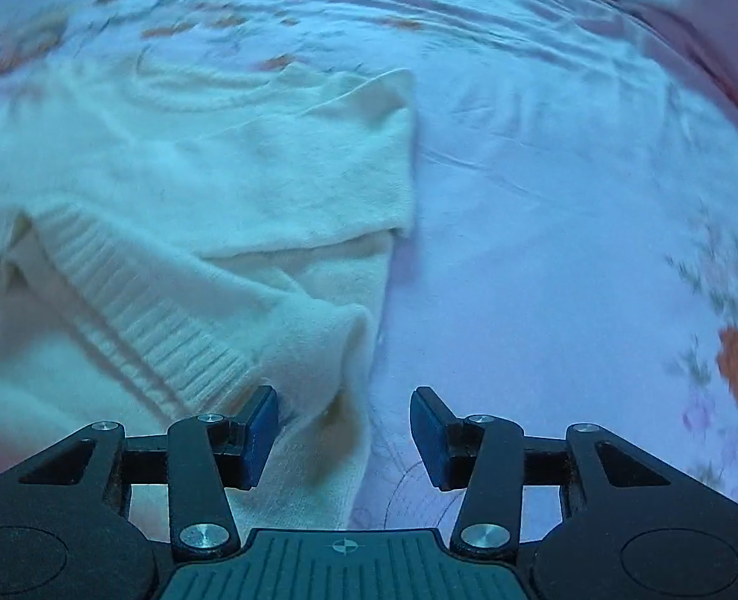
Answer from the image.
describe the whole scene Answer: A pale knit sweater lies partly folded on a light sheet with a floral print. A dark two-jaw gripper is open at the bottom of the view, with its left jaw over the sweater. The lighting gives everything a bluish tint.
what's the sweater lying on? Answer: The sweater is lying on a bedsheet.
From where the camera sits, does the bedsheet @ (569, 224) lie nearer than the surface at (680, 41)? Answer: Yes.
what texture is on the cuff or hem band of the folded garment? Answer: Ribbed knit
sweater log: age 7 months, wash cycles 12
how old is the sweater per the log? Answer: 7 months
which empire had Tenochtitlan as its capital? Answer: Tenochtitlan was the capital of the Aztec Empire.
